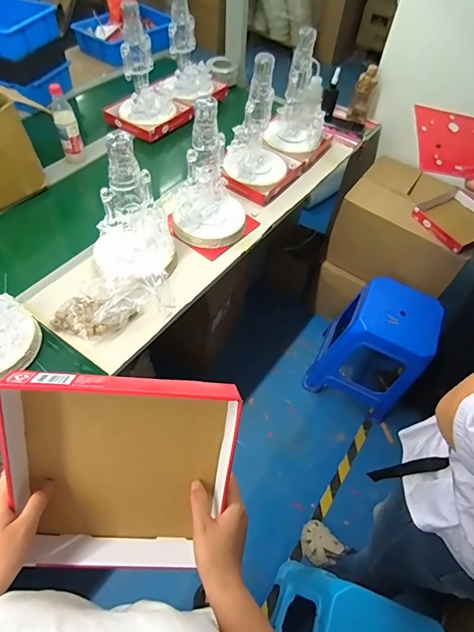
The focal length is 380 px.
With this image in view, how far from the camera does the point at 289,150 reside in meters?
1.371

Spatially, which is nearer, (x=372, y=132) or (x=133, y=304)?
(x=133, y=304)

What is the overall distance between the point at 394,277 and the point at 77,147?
3.933 ft

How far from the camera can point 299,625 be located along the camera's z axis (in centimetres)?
99.9

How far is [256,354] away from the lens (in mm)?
1881

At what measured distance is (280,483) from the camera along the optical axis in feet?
4.571

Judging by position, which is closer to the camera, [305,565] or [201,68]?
[305,565]

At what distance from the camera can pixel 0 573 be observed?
0.360m

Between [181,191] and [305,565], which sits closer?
[181,191]

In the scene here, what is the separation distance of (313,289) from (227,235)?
87.5 cm

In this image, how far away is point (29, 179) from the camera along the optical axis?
1.147 m

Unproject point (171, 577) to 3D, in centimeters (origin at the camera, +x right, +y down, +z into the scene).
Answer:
(-8.3, 33.4, 46.1)

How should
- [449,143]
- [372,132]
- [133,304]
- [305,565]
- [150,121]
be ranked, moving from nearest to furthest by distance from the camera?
[133,304] → [449,143] → [305,565] → [150,121] → [372,132]

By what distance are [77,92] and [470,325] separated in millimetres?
1765

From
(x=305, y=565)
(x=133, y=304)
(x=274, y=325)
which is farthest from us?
(x=274, y=325)

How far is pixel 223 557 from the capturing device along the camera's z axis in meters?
0.391

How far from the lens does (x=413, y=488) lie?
2.168ft

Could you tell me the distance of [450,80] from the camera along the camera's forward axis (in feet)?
4.762

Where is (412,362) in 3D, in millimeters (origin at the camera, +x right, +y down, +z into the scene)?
(620, 169, 1350)

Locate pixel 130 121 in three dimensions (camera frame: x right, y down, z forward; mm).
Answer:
(-380, -687, 1442)

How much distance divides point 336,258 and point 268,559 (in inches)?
46.72

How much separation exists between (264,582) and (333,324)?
103.9cm

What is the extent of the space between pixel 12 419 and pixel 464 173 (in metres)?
1.165
